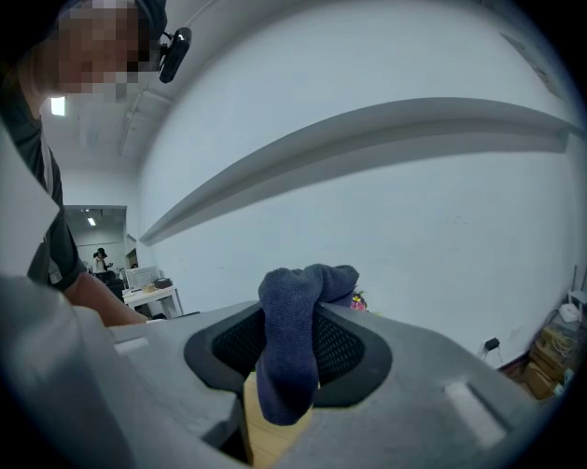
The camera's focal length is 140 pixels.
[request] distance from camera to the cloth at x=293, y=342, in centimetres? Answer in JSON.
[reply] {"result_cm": 8.7}
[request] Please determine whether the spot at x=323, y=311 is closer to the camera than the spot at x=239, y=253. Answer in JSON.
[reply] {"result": true}
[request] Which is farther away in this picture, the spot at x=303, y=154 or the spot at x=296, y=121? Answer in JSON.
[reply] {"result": "spot at x=303, y=154"}
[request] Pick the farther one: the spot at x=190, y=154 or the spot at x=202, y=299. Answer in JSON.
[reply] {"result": "spot at x=202, y=299"}
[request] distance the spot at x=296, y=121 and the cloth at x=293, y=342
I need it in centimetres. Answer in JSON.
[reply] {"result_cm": 58.1}
